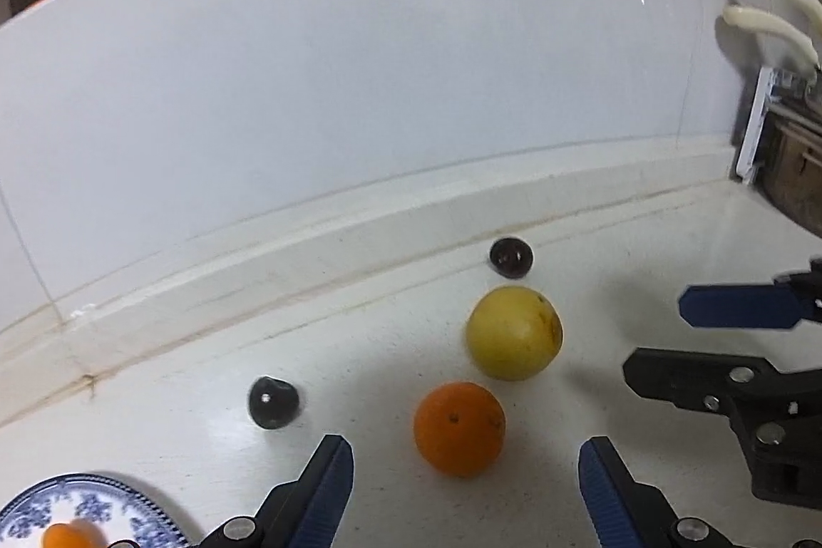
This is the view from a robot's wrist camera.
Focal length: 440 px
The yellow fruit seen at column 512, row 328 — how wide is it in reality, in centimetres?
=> ~4.8 cm.
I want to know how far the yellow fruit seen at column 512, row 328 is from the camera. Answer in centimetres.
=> ~21.1 cm.
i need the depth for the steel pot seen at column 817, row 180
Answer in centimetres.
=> ~35.7 cm.
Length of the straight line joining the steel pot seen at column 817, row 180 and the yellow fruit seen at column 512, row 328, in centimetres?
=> ~43.8 cm.
